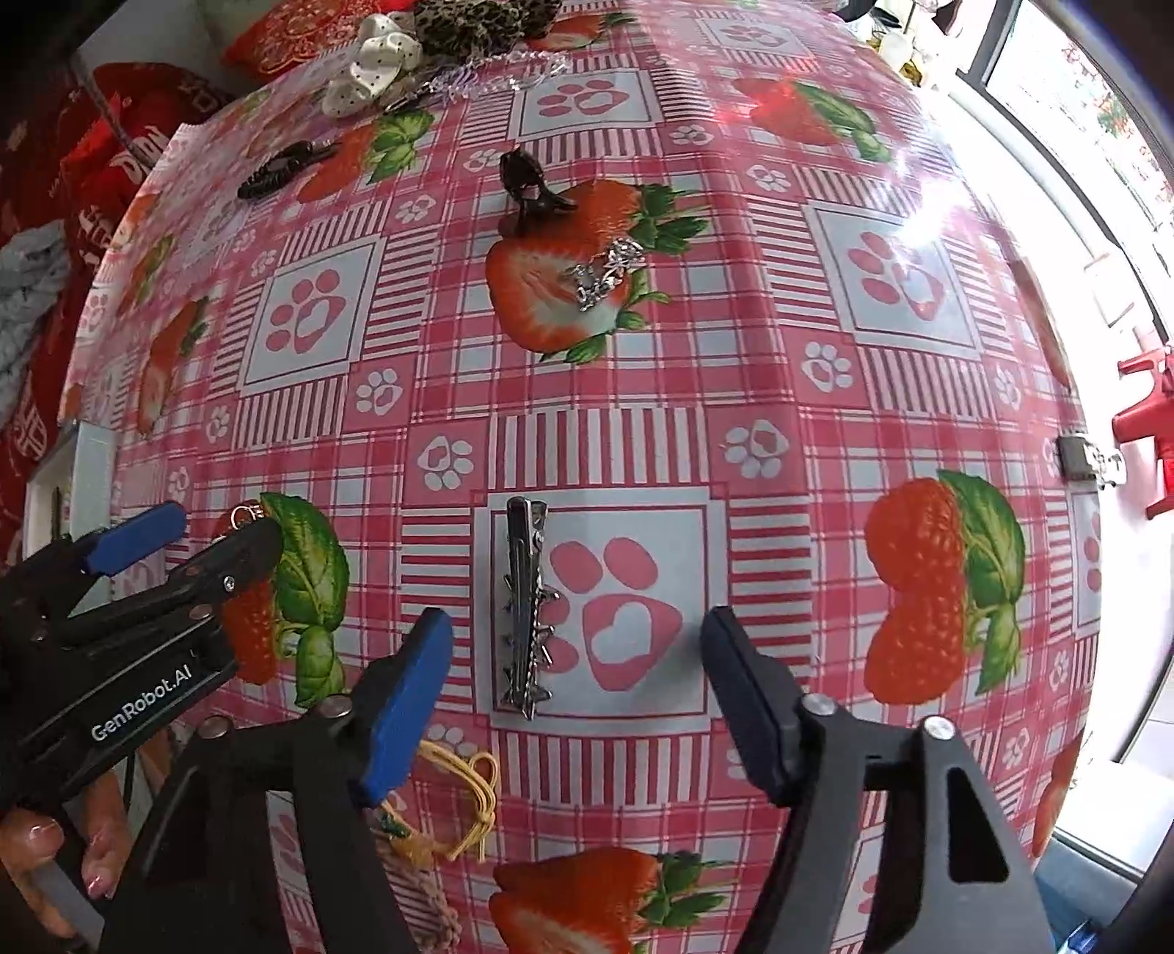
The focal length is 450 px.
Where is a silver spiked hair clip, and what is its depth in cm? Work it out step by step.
Pixel: (523, 609)
Edges: (529, 720), (536, 500)
Size in the image = √((536 − 529)² + (720 − 500)²) = 220 px
Actual size ≈ 6.6 cm
Distance = focal length × actual size / size in the image = 450 × 6.6 / 220 = 13.5 cm
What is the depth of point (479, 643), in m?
0.132
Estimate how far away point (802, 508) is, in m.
0.124
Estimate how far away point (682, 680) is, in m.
0.122
